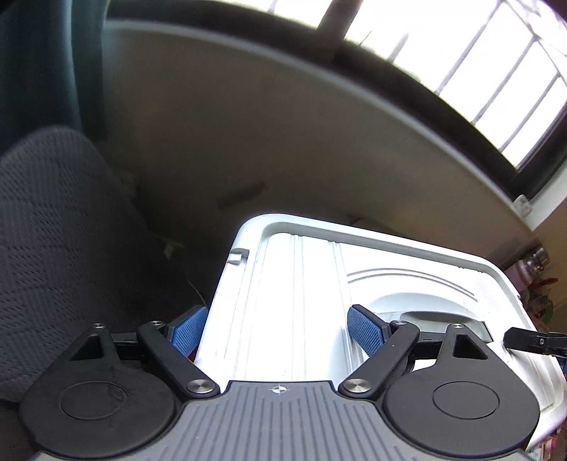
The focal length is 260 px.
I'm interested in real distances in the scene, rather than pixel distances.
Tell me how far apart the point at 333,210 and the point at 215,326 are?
54.8cm

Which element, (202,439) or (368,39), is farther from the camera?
(368,39)

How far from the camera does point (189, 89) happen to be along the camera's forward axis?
435 mm

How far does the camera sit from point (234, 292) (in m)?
0.15

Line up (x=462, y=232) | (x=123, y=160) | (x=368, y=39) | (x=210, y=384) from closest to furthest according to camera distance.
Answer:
(x=210, y=384) < (x=368, y=39) < (x=123, y=160) < (x=462, y=232)

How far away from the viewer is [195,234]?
0.74 meters

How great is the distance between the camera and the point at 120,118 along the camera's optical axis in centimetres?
47.2

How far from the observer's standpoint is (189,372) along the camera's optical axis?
0.07 meters

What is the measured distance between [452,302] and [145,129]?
2.051ft

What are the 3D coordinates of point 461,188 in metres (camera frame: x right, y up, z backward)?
(0.445, 0.142, -0.538)

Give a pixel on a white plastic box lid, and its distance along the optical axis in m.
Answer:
(301, 284), 0.173 m

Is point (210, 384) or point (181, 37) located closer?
point (210, 384)

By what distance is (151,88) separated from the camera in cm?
42.6

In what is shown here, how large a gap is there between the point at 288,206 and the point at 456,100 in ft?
1.84

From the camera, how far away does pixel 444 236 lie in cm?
65.7

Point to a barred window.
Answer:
[478, 71]

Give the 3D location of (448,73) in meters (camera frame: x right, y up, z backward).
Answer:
(0.429, 0.443, -0.474)

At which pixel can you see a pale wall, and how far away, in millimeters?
(266, 142), 520 millimeters

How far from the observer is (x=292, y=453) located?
4.2cm

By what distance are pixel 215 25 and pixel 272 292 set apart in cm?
57.2
